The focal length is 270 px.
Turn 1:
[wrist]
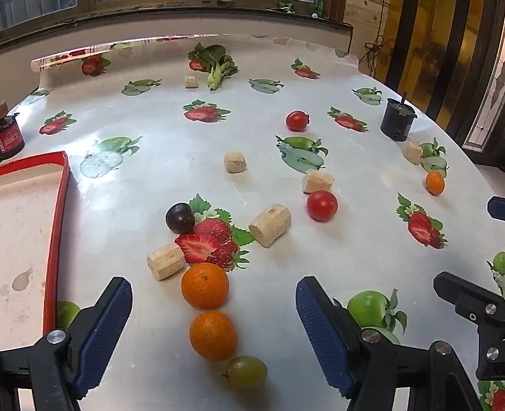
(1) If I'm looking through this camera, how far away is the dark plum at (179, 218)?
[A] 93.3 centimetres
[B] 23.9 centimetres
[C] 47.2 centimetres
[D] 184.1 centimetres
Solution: B
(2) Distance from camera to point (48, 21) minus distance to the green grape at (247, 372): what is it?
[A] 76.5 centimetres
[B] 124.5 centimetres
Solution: A
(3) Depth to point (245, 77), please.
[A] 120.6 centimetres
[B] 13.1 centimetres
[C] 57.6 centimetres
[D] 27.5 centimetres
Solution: C
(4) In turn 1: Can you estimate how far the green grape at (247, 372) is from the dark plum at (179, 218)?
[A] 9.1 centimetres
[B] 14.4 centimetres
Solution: B
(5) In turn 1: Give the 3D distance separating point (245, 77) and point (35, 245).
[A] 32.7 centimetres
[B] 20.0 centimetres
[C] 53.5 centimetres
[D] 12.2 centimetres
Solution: C
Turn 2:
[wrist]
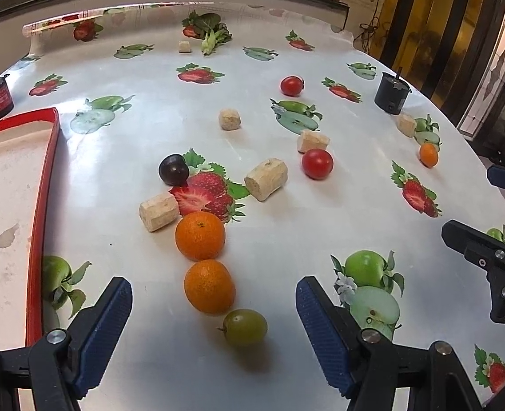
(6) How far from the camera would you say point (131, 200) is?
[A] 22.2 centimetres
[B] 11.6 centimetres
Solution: A
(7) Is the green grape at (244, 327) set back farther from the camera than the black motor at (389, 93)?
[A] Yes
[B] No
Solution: B
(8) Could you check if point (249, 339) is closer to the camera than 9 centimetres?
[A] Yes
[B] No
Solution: B
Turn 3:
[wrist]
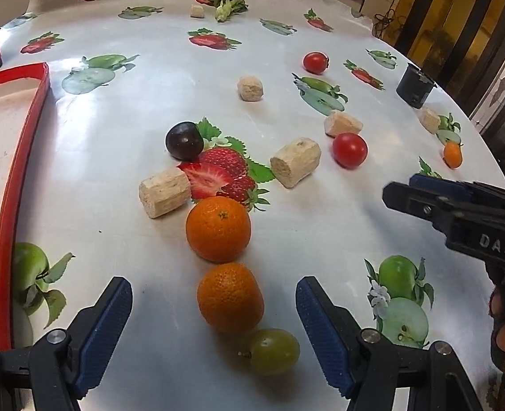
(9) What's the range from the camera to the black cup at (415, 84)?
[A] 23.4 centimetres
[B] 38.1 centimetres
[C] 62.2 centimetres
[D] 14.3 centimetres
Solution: B
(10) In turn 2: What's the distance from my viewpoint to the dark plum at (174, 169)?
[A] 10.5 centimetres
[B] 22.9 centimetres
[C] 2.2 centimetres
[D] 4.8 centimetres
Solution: B
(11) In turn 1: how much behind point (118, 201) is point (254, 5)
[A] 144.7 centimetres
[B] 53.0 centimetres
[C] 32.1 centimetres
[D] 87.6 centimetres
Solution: D
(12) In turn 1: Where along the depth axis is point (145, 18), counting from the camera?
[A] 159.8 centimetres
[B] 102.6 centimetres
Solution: B
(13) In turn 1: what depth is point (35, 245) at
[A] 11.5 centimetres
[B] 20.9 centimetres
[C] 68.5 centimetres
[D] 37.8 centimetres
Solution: B
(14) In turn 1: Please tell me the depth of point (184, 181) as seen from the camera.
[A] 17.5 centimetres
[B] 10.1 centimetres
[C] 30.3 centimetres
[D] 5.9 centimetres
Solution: C
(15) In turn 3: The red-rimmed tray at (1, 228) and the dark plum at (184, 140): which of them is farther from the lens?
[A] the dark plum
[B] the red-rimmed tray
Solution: A
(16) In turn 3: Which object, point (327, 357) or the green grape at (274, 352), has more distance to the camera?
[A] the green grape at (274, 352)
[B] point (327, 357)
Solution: A
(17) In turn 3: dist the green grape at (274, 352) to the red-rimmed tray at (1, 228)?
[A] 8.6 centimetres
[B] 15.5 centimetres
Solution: B
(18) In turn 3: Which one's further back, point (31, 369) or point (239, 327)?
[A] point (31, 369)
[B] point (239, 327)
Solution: B
